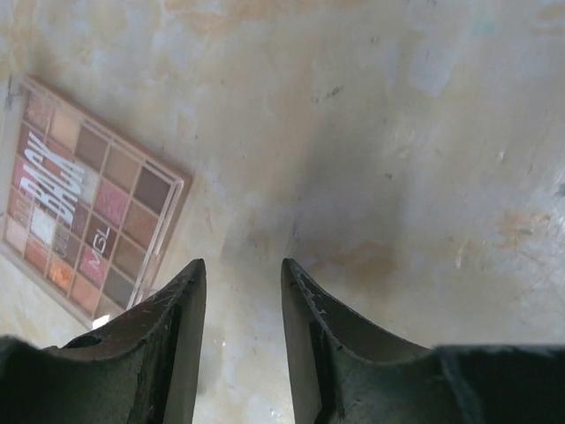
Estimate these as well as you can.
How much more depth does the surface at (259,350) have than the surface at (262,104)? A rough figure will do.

About 1 inch

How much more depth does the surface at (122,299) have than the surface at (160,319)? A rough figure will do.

About 4 inches

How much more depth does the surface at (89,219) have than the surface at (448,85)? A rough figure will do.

About 3 inches

